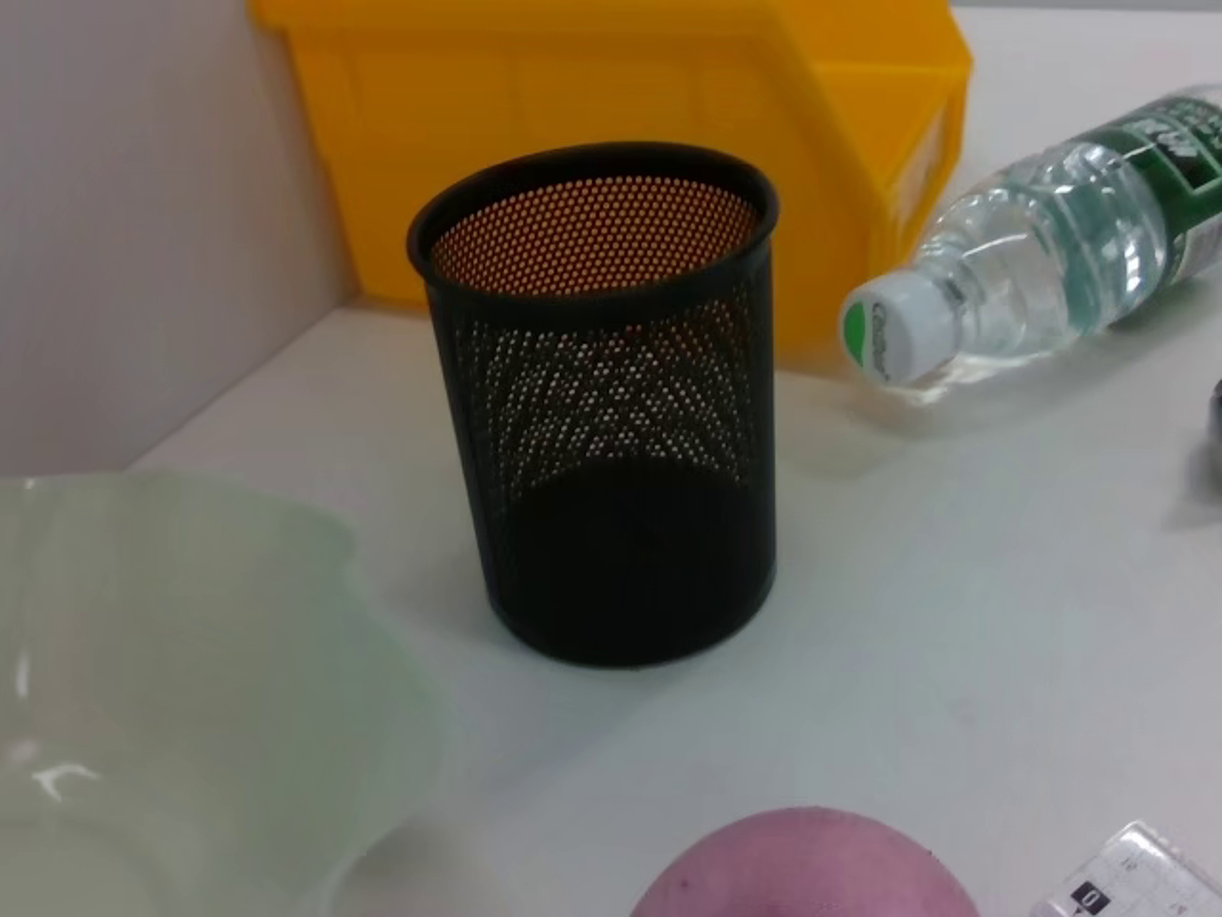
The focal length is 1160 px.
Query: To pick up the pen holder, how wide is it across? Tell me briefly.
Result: The physical width of the pen holder comes out to 76 millimeters.
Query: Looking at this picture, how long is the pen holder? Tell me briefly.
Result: End to end, the pen holder spans about 130 millimeters.
